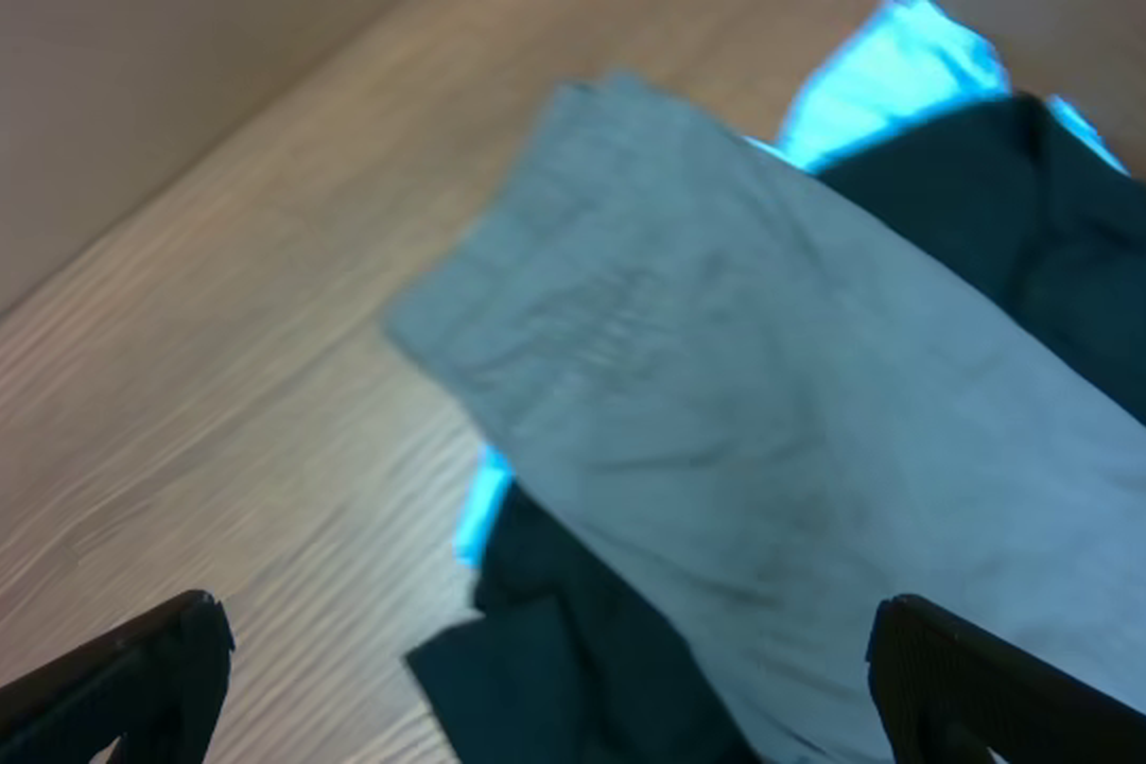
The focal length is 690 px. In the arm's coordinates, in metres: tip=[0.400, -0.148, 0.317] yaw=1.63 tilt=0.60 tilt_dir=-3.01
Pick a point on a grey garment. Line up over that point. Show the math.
Grey garment: at (782, 417)
Where the gripper would land: (576, 529)
Gap right in the image ≈ 0.117 m
Gap up in the image ≈ 0.064 m
Image right, in the arm's axes = (cos(yaw), sin(yaw)) = (cos(1.63), sin(1.63)) = (-0.059, 0.998)
Image up, in the arm's axes = (-sin(yaw), cos(yaw)) = (-0.998, -0.059)
Move = gap right · image right + gap up · image up = 0.117 · (-0.059, 0.998) + 0.064 · (-0.998, -0.059) = (-0.071, 0.113) m
Target = tip + move = (0.400, -0.148) + (-0.071, 0.113) = (0.329, -0.035) m
Length of the move = √((-0.071)² + 0.113²) = 0.133 m
Already lined up (within 0.02 m)? 0.133 ≥ 0.02, so no
